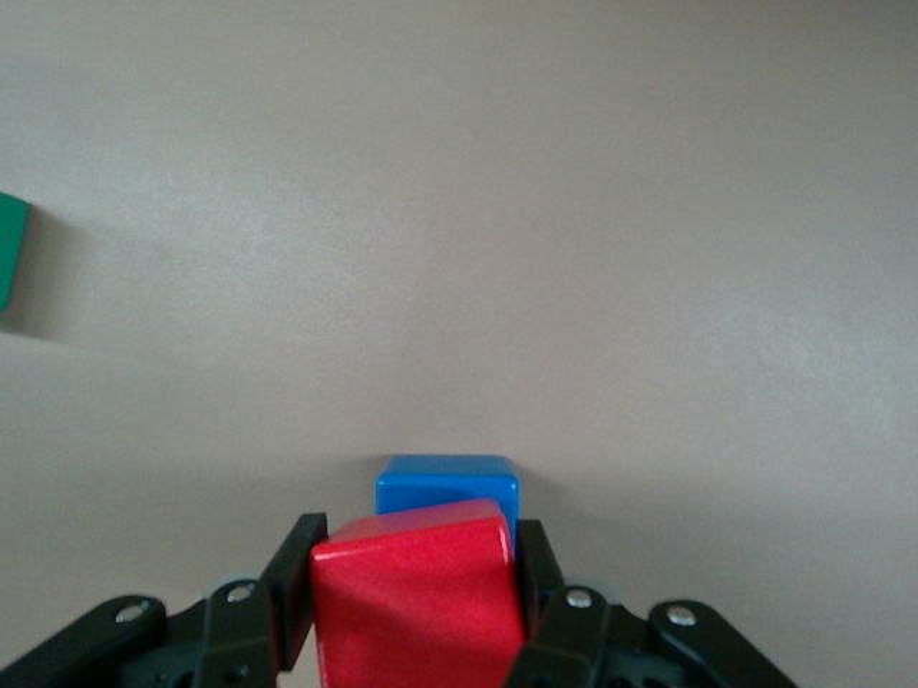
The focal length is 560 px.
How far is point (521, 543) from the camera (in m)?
0.14
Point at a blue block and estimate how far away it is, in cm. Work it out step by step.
Location: (416, 480)
Endpoints: (384, 471), (518, 504)
Apparent span = sqrt((518 - 384)^2 + (504 - 471)^2) = 138 px
Real span ≈ 4.8 cm
Distance from the camera = focal length * real span / apparent span = 560 * 4.8 / 138 = 19.5 cm
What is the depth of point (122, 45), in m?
0.24
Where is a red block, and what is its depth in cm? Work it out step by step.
Location: (412, 586)
Endpoints: (316, 614), (515, 590)
Apparent span = sqrt((515 - 316)^2 + (614 - 590)^2) = 200 px
Real span ≈ 4.9 cm
Distance from the camera = focal length * real span / apparent span = 560 * 4.9 / 200 = 13.7 cm
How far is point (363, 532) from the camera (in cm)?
14.7
